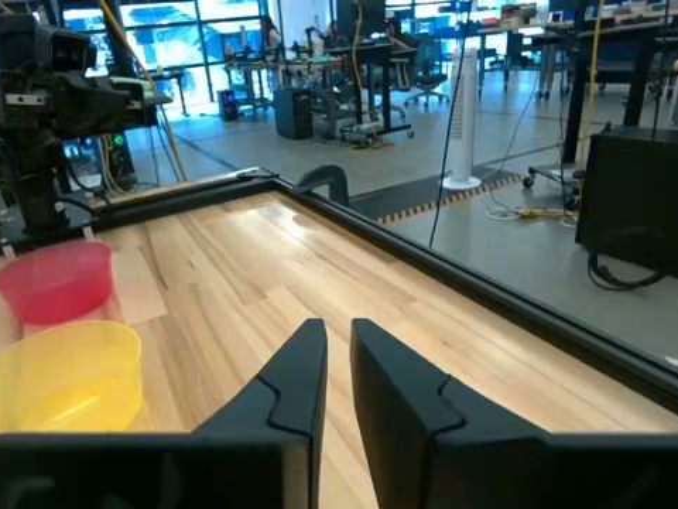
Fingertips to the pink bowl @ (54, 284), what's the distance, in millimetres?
426 millimeters
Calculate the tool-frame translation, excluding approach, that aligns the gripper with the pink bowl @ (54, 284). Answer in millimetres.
left by 255 millimeters and down by 128 millimeters
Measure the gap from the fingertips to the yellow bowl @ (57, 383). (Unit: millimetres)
342 millimeters
